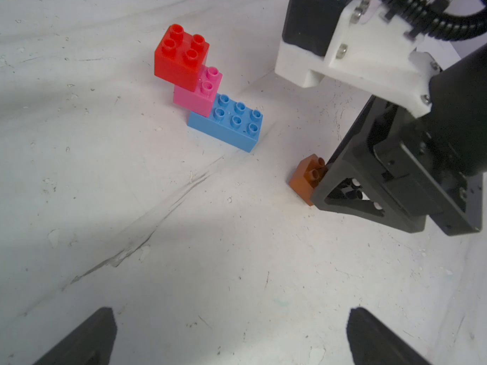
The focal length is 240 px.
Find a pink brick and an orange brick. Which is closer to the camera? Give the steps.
Pink brick: at (198, 92), depth ≈ 18.5 cm
Orange brick: at (306, 178), depth ≈ 21.0 cm
Comparison: 18.5 < 21.0
Answer: pink brick
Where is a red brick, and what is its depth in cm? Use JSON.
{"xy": [180, 57], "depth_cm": 16.8}
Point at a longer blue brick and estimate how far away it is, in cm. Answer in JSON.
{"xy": [227, 125], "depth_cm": 20.8}
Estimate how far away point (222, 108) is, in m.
0.21
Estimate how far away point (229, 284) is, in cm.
17.6
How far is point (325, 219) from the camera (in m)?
0.23
